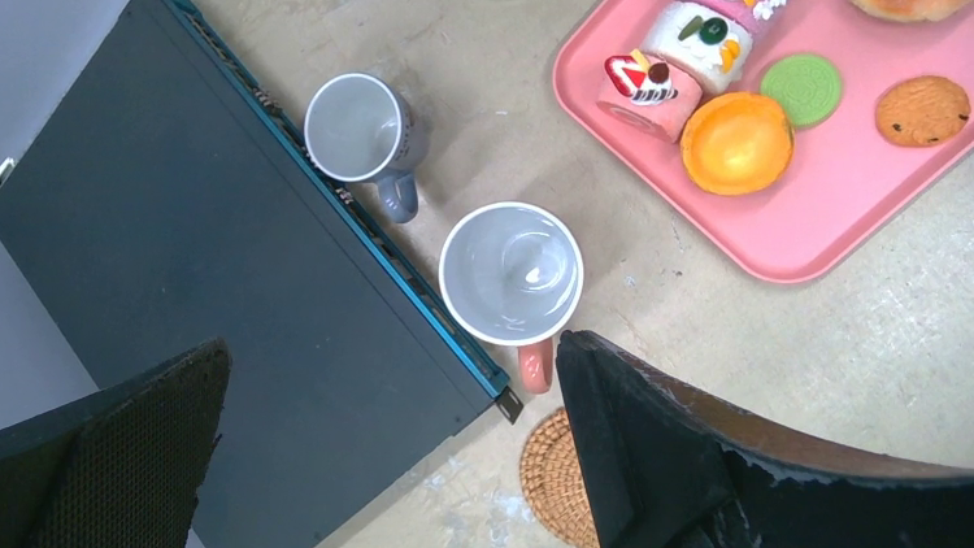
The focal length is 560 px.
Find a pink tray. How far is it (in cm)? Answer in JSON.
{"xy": [788, 230], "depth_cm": 35.3}
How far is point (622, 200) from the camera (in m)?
0.388
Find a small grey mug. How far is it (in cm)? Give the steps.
Pixel: (364, 146)
Endpoints: (346, 181), (403, 99)
Apparent size = √((403 - 346)² + (181 - 99)²) = 100 px
True size ≈ 6.4 cm
Depth = focal length × true size / apparent size = 560 × 6.4 / 100 = 35.8 cm
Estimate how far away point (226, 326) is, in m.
0.449
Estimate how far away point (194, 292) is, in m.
0.458
